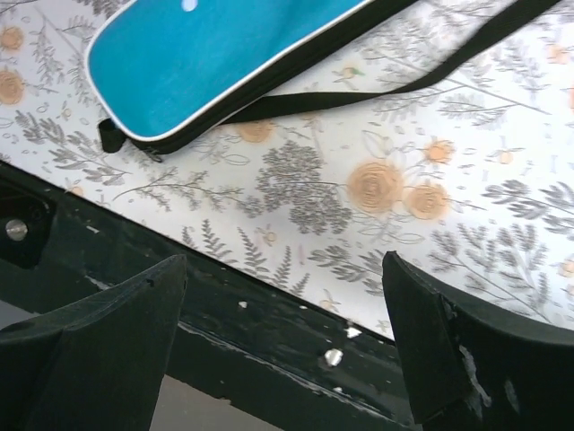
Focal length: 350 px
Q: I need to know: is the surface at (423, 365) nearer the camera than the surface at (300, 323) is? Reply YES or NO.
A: YES
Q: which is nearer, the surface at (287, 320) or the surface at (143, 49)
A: surface at (143, 49)
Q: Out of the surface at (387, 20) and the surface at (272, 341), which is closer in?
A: surface at (387, 20)
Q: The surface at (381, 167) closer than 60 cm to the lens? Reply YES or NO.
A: YES
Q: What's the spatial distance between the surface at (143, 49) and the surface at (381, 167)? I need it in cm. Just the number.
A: 19.2
